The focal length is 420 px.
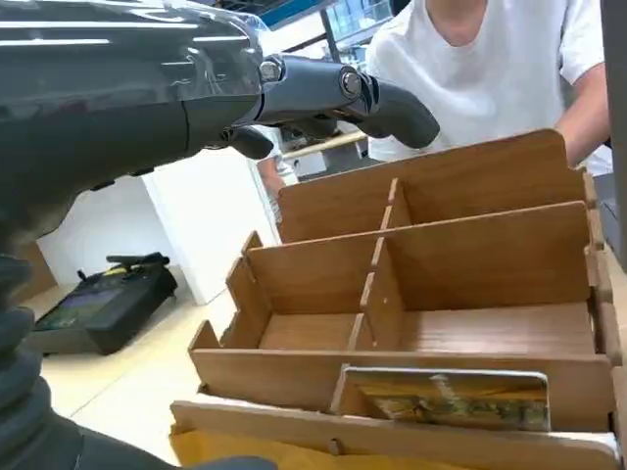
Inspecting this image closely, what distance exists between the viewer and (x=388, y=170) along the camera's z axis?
0.265 meters

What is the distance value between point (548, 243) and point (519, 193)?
0.050 meters

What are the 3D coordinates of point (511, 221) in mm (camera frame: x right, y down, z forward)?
(95, -6, 197)

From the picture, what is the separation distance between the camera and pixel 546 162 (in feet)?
0.730

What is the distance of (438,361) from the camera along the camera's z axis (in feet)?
0.530

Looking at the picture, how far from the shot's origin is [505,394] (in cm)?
11.3

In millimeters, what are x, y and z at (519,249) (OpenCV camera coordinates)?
(100, 7, 201)

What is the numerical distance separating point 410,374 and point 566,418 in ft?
0.254

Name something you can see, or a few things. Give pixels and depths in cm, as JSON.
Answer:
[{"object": "yellowish printed card", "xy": [447, 397], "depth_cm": 12.4}]

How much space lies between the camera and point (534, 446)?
0.126 meters

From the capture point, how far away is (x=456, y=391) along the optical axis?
11.8cm

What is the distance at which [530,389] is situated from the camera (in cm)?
10.7

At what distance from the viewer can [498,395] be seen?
11.5cm

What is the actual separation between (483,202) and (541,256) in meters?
0.057
